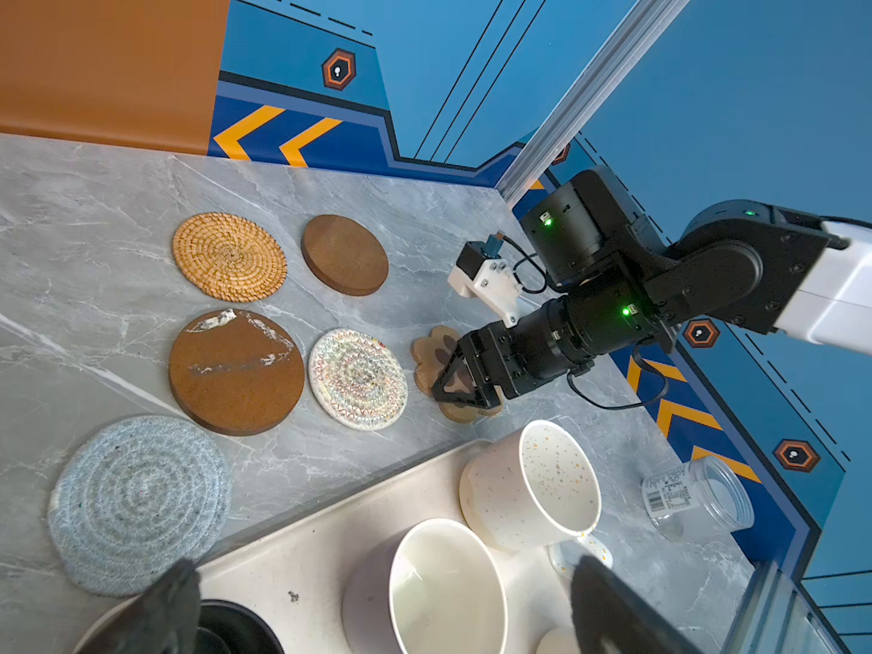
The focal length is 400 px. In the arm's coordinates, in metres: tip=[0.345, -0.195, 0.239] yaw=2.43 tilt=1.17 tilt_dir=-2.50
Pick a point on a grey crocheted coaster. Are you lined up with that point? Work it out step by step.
Grey crocheted coaster: pixel (140, 503)
Going straight down, the gripper lands at: (247, 633)
Offset right in the picture ~ -0.066 m
Offset up in the picture ~ 0.071 m
Picture right, in the arm's axes = (cos(yaw), sin(yaw)) = (cos(2.43), sin(2.43)) = (-0.757, 0.653)
Picture up, in the arm's axes = (-sin(yaw), cos(yaw)) = (-0.653, -0.757)
Move = offset right * picture right + offset up * picture up = -0.066 * (-0.757, 0.653) + 0.071 * (-0.653, -0.757) = (0.004, -0.097) m
Target = tip + move = (0.345, -0.195) + (0.004, -0.097) = (0.349, -0.292) m
Length of the move = sqrt(0.004**2 + (-0.097)**2) = 0.097 m
Lined up (within 0.02 m)? 0.097 >= 0.02, so no
